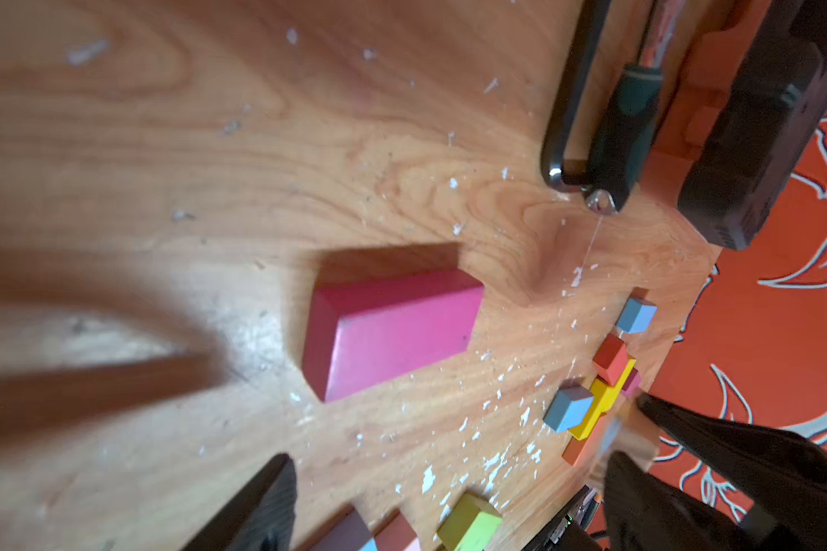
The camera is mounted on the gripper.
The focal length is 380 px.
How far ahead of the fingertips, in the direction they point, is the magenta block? Approx. 2.9 centimeters.
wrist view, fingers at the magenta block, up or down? Up.
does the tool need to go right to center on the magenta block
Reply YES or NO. NO.
